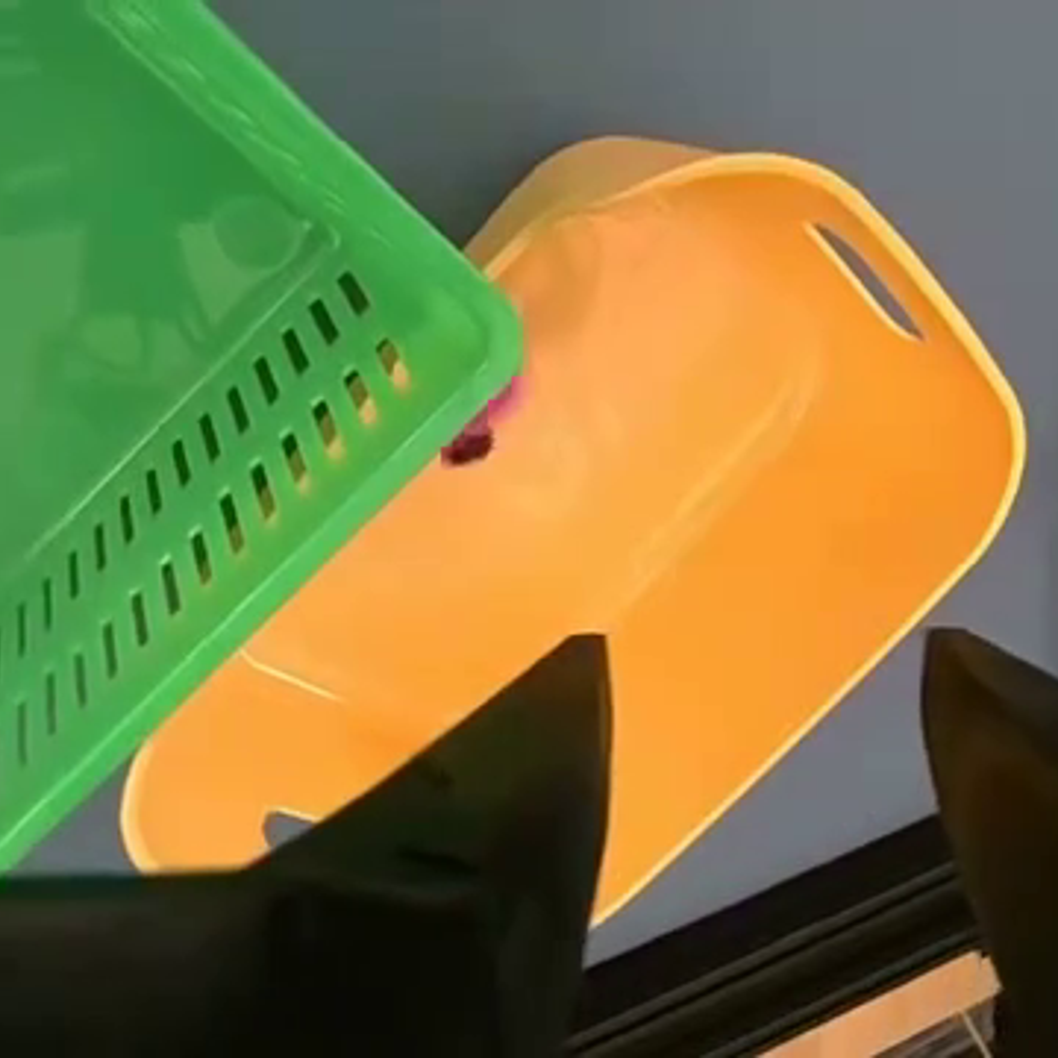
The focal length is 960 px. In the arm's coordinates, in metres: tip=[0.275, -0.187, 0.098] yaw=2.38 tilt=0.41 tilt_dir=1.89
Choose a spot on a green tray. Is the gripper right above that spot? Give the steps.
Green tray: pixel (124, 342)
Where the gripper would land: (537, 366)
Gap right in the image ≈ -0.071 m
Gap up in the image ≈ 0.015 m
Image right, in the arm's axes = (cos(yaw), sin(yaw)) = (cos(2.38), sin(2.38)) = (-0.724, 0.690)
Image up, in the arm's axes = (-sin(yaw), cos(yaw)) = (-0.690, -0.724)
Move = gap right × image right + gap up × image up = -0.071 × (-0.724, 0.690) + 0.015 × (-0.690, -0.724) = (0.041, -0.060) m
New position = tip + move = (0.275, -0.187) + (0.041, -0.060) = (0.316, -0.247) m
Distance to move = √(0.041² + (-0.060)²) = 0.073 m
Lined up (within 0.02 m)? 0.073 ≥ 0.02, so no
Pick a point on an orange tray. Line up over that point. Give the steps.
Orange tray: pixel (739, 495)
Where the gripper would land: (537, 366)
Gap right in the image ≈ 0.044 m
Gap up in the image ≈ -0.037 m
Image right, in the arm's axes = (cos(yaw), sin(yaw)) = (cos(2.38), sin(2.38)) = (-0.724, 0.690)
Image up, in the arm's axes = (-sin(yaw), cos(yaw)) = (-0.690, -0.724)
Move = gap right × image right + gap up × image up = 0.044 × (-0.724, 0.690) + (-0.037) × (-0.690, -0.724) = (-0.006, 0.057) m
New position = tip + move = (0.275, -0.187) + (-0.006, 0.057) = (0.269, -0.130) m
Distance to move = √((-0.006)² + 0.057²) = 0.057 m
Already lined up (within 0.02 m)? 0.057 ≥ 0.02, so no
